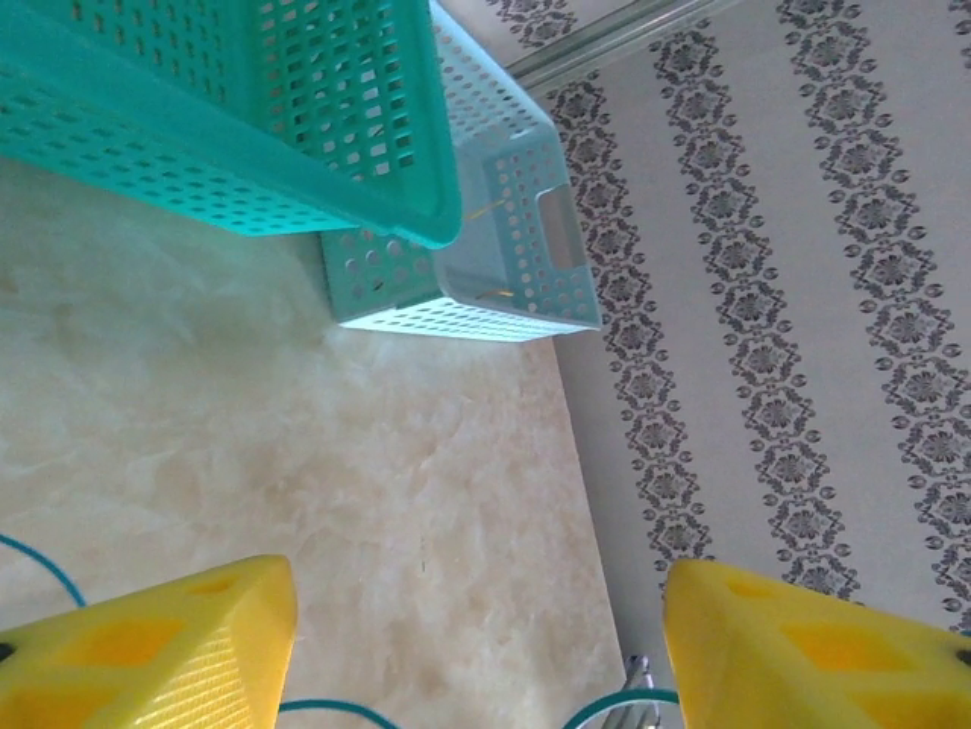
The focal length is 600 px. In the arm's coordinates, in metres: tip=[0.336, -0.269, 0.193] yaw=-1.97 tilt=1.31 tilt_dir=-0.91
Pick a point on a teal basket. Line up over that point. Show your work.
Teal basket: at (217, 143)
Spot straight below the gripper: left of the picture
Offset right in the picture ≈ -0.027 m, ignoring height (the point only appears right of the landing spot because of the viewpoint)
Offset up in the picture ≈ 0.119 m
Picture right, in the arm's axes = (cos(yaw), sin(yaw)) = (cos(-1.97), sin(-1.97)) = (-0.389, -0.921)
Picture up, in the arm's axes = (-sin(yaw), cos(yaw)) = (0.921, -0.389)
Move = offset right · picture right + offset up · picture up = -0.027 · (-0.389, -0.921) + 0.119 · (0.921, -0.389) = (0.120, -0.021) m
Target = tip + move = (0.336, -0.269) + (0.120, -0.021) = (0.456, -0.290) m
Length of the move = √(0.120² + (-0.021)²) = 0.122 m
Lined up to begin with (within 0.02 m)? 0.122 ≥ 0.02, so no
